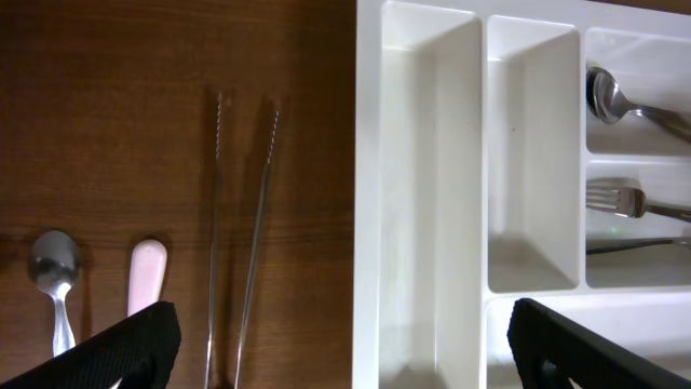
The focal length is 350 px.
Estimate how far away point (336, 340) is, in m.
0.269
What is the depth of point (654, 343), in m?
0.326
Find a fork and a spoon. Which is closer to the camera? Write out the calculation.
Fork: at (620, 200), depth ≈ 30.2 cm
Spoon: at (56, 263), depth ≈ 22.9 cm
Comparison: 22.9 < 30.2
Closer to the camera: spoon
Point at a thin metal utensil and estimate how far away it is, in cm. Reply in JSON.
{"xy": [267, 166], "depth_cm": 26.1}
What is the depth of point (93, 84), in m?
0.240
